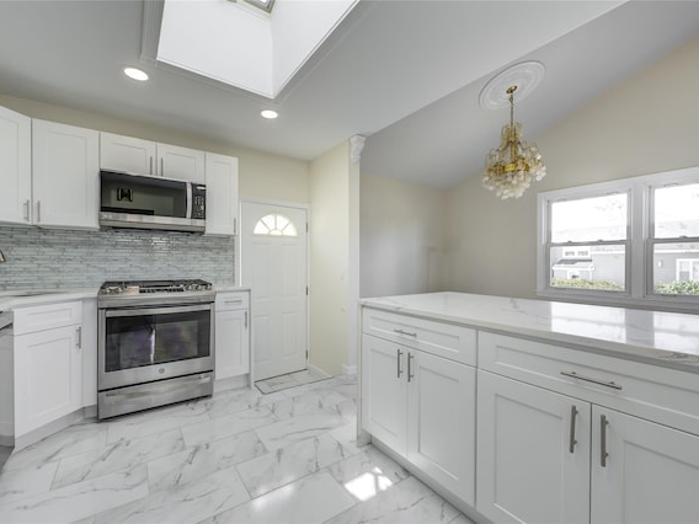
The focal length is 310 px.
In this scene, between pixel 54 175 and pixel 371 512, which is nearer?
pixel 371 512

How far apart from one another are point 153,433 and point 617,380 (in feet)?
8.72

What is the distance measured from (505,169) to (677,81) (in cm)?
225

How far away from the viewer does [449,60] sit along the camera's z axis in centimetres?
207

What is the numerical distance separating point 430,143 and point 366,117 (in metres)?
1.40

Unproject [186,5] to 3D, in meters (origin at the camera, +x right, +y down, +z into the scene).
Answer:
(-1.10, -1.73, 2.03)

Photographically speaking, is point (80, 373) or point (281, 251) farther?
point (281, 251)

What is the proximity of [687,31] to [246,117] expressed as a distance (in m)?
4.21

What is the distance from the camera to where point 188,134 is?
303cm

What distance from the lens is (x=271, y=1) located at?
2.28 metres

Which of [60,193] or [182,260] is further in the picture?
[182,260]

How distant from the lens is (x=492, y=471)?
1.31 metres

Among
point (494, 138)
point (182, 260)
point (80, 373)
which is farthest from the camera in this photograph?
point (494, 138)

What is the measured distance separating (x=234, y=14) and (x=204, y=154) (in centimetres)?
117

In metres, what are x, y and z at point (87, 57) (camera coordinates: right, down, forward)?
(-1.67, -1.31, 1.91)

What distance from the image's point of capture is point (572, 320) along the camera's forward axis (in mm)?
1328

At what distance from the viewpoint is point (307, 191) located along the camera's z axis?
379 centimetres

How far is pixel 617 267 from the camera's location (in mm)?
3728

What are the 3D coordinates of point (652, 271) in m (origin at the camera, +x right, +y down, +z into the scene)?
(3.32, 0.10, 3.45)

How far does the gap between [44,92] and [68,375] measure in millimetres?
2144

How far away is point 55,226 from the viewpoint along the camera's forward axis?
7.68ft

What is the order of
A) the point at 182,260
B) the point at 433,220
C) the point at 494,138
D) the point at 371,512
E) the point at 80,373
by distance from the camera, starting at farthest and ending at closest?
1. the point at 433,220
2. the point at 494,138
3. the point at 182,260
4. the point at 80,373
5. the point at 371,512

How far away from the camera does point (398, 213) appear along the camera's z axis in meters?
4.52
